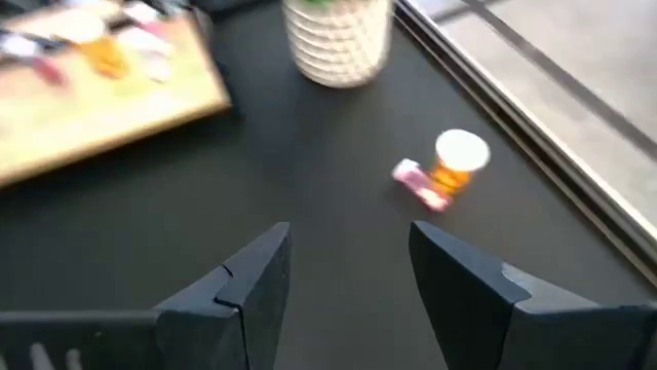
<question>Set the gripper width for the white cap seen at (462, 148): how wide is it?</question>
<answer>Close to 5.1cm.</answer>
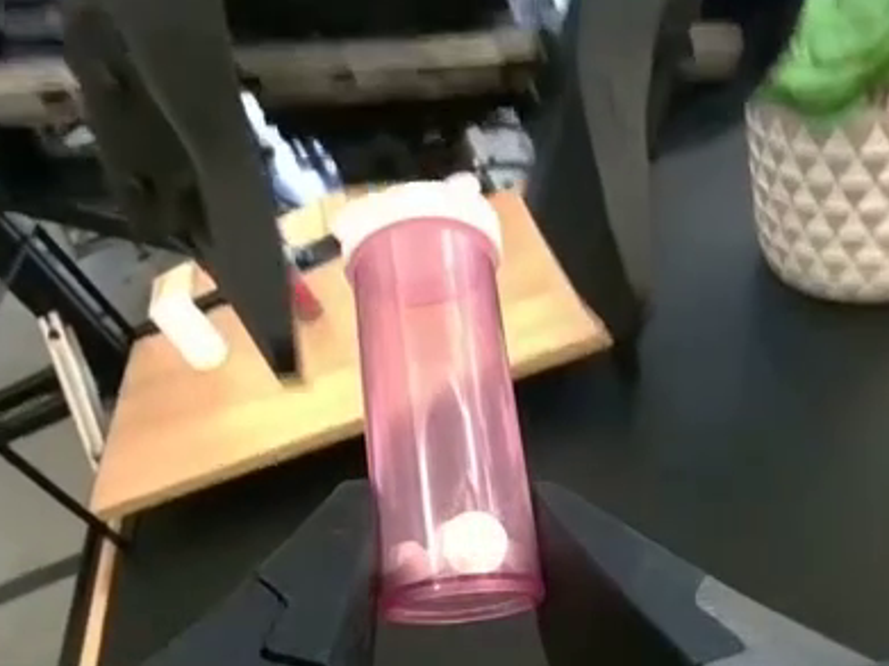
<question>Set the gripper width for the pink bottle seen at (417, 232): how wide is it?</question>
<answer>Close to 2.1cm.</answer>
